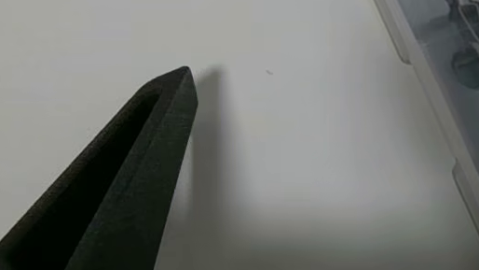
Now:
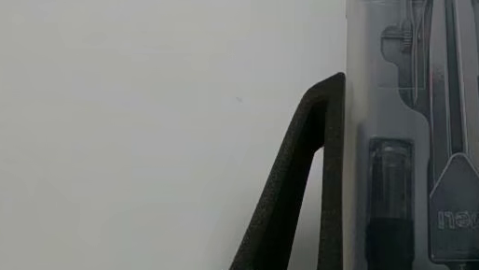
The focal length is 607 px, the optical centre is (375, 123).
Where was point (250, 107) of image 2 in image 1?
[278, 79]
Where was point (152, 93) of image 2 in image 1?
[171, 62]
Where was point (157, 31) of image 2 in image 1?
out of view
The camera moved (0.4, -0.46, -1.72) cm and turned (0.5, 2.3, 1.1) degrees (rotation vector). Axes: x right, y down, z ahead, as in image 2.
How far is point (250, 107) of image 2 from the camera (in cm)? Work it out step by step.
Same point in image 1: (278, 79)
Lens distortion: small
Without the rotation = (278, 79) rotated by (-0.5, -2.3, -1.1) degrees = (252, 86)
Disparity in y = 86 - 107 = -21 px
Pixels from centre = 86 - 123 = -37 px
Depth = (focal length · move down - pixels from centre · move ahead) / disparity = (607 · (-0.46) - (-37) · (-1.72)) / (-21) = (-279.22 - 63.64) / (-21) = -342.86 / (-21) = 16.3 cm
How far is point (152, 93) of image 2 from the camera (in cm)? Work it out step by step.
Same point in image 1: (171, 62)
Lens distortion: small
Without the rotation = (171, 62) rotated by (-0.5, -2.3, -1.1) degrees = (143, 71)
Disparity in y = 71 - 93 = -22 px
Pixels from centre = 71 - 123 = -52 px
Depth = (focal length · move down - pixels from centre · move ahead) / disparity = (607 · (-0.46) - (-52) · (-1.72)) / (-22) = (-279.22 - 89.44) / (-22) = -368.66 / (-22) = 16.8 cm
